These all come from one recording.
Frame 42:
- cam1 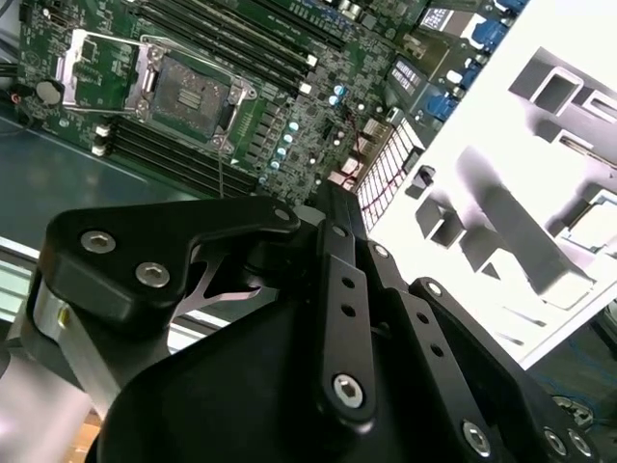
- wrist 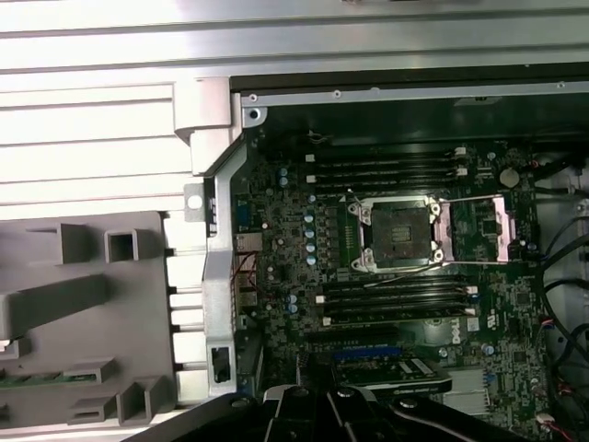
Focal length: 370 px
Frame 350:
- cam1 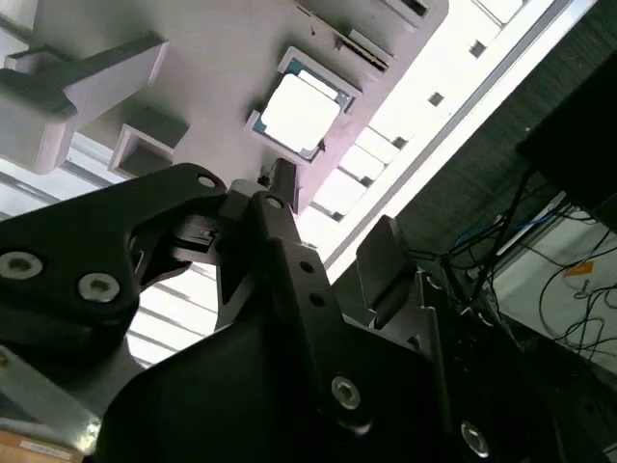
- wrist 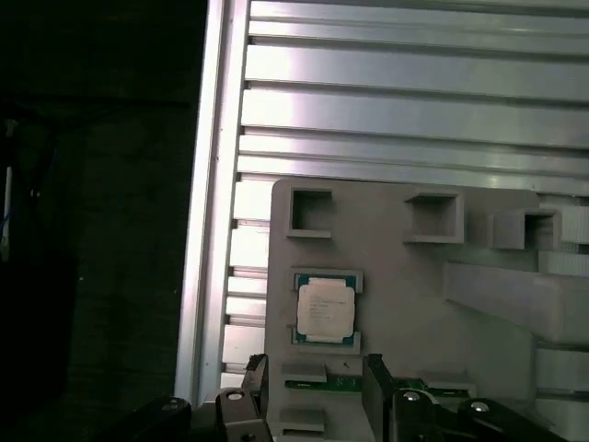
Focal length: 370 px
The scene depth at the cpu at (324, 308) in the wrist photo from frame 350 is 11.0 in.
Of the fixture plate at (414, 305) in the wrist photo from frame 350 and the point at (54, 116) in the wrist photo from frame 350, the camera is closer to the fixture plate at (414, 305) in the wrist photo from frame 350.
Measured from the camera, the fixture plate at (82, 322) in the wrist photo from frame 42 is 14.6 in away.
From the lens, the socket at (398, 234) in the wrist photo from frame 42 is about 14.3 in away.
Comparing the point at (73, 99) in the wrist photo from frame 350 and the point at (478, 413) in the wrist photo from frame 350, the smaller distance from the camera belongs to the point at (478, 413) in the wrist photo from frame 350.
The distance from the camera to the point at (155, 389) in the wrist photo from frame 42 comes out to 13.6 in.
